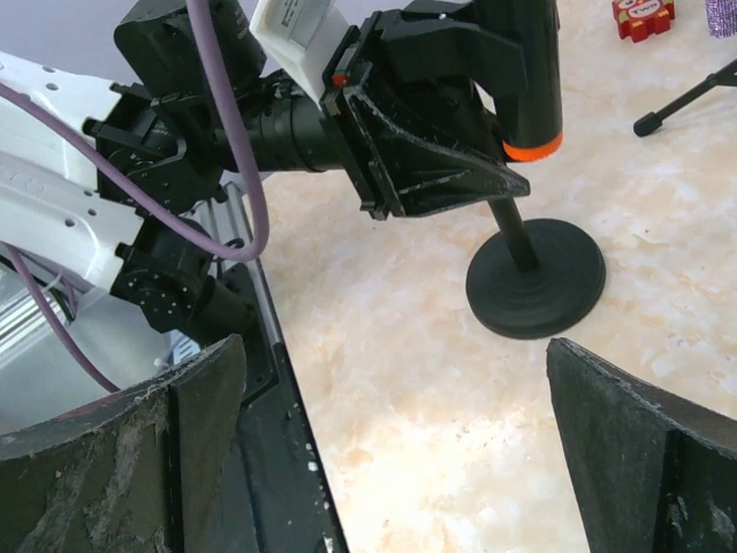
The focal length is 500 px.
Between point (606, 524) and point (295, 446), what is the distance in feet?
1.137

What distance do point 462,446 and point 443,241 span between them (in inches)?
7.89

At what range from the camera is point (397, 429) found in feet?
1.249

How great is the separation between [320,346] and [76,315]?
0.476 meters

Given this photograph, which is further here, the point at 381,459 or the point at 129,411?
the point at 381,459

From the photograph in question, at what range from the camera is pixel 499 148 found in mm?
291

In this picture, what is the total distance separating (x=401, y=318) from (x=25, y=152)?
11.96 inches

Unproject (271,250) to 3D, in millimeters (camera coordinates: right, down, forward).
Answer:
(-116, -31, 615)

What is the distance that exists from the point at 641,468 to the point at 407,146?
0.221m

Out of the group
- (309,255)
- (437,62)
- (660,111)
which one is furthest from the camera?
(309,255)

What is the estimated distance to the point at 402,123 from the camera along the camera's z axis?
268 millimetres

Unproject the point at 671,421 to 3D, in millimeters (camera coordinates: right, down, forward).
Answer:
(53, 25, 81)

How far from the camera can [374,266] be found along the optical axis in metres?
0.504

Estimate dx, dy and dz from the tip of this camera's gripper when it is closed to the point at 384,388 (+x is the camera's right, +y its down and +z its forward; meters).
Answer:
(0.005, 0.071, 0.261)

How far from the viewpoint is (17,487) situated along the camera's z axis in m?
0.064

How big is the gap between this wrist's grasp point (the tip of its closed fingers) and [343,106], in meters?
0.159

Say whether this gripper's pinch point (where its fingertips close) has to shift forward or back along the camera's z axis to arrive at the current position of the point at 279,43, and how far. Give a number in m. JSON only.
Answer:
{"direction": "forward", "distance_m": 0.090}

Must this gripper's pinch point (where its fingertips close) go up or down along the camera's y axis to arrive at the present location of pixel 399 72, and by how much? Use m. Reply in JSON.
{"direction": "up", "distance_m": 0.126}

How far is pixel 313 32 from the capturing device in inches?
9.71

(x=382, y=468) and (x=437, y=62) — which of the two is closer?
(x=437, y=62)

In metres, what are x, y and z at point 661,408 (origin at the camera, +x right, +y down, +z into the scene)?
(0.054, 0.024, 0.087)

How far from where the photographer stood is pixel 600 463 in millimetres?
105

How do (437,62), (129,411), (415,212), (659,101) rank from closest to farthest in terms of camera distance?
(129,411) → (437,62) → (415,212) → (659,101)

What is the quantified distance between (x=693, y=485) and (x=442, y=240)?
413mm

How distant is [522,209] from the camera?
44.8cm

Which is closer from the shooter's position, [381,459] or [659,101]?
[381,459]

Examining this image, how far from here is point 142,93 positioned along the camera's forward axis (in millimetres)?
354
